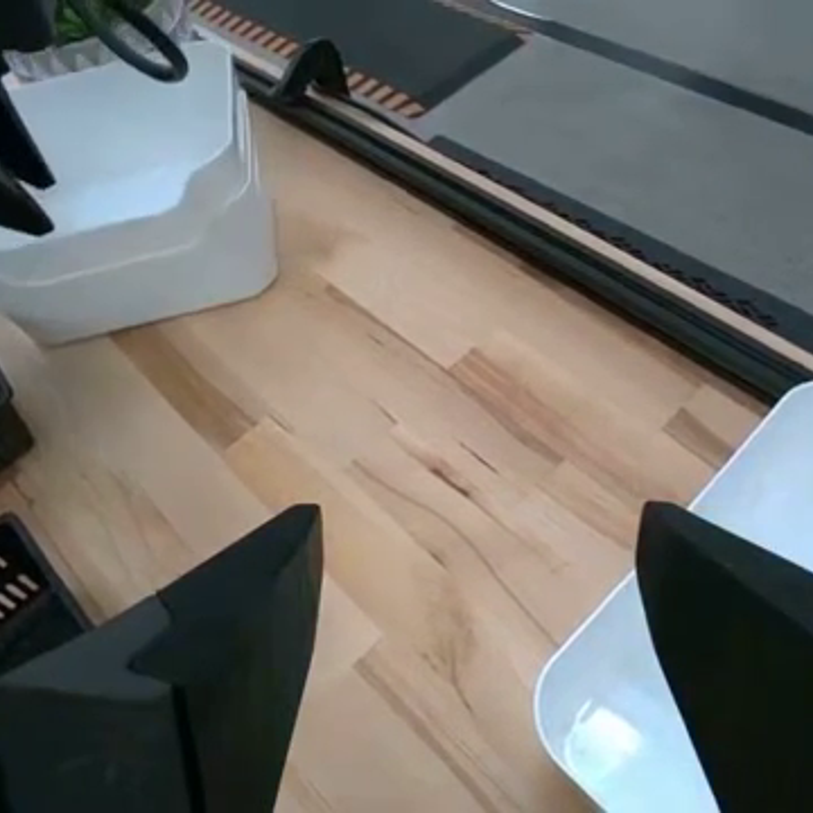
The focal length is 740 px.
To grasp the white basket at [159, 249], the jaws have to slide left.
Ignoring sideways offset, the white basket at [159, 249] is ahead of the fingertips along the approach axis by three hundred forty-one millimetres.
